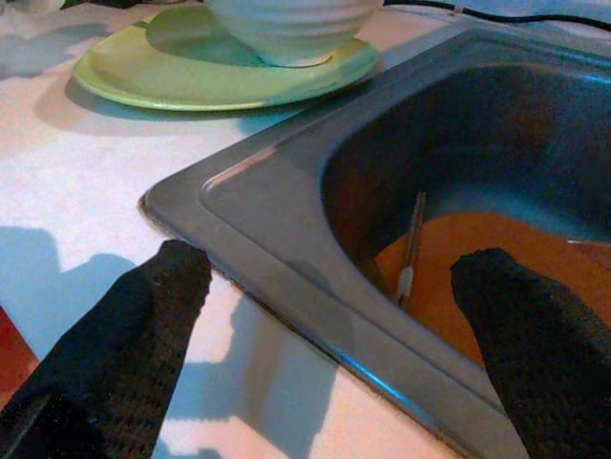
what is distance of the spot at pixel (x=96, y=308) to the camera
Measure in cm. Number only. 6.8
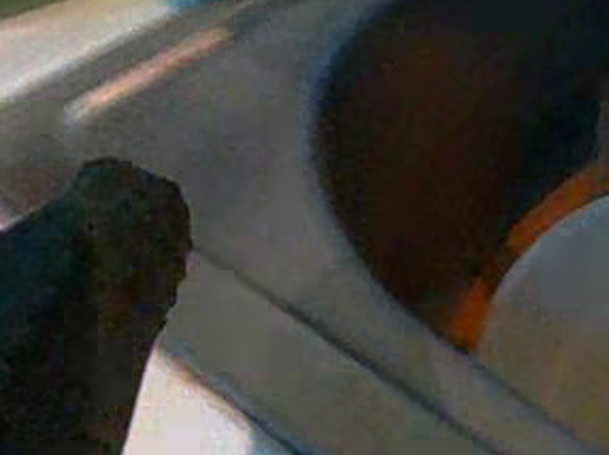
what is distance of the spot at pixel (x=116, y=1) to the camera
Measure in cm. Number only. 27.0
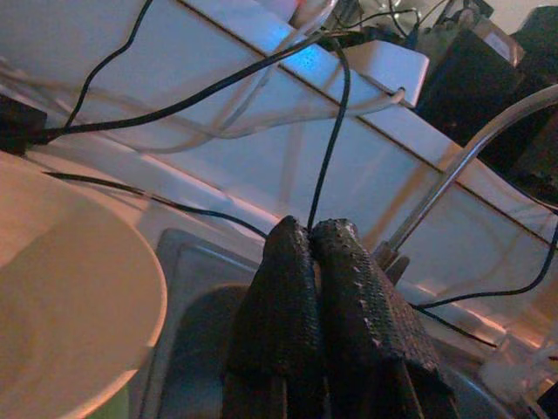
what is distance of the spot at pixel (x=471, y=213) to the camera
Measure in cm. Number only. 48.9
